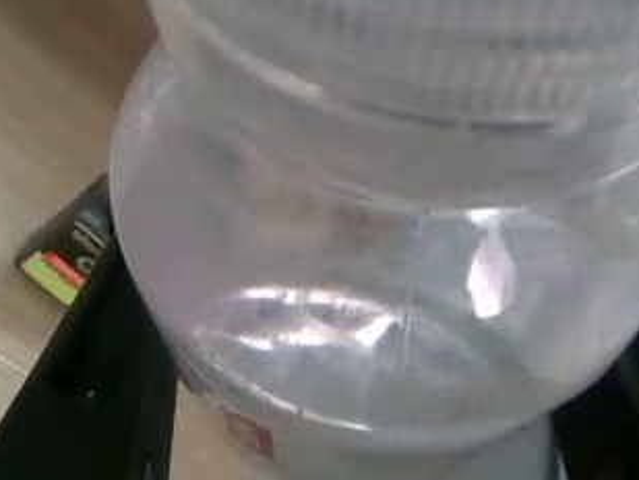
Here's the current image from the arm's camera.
how far is it the spot at pixel (23, 191) to the spot at pixel (58, 46)
(in mm) Just the number.

125

i need the depth for the spot at pixel (23, 191)
(in mm) Just the number.

453

Tell me the distance from the viewpoint to the spot at pixel (36, 147). (in mm) Just the number.

468

Check: the spot at pixel (34, 23) nearer than 730 mm to camera? Return a boolean.

true

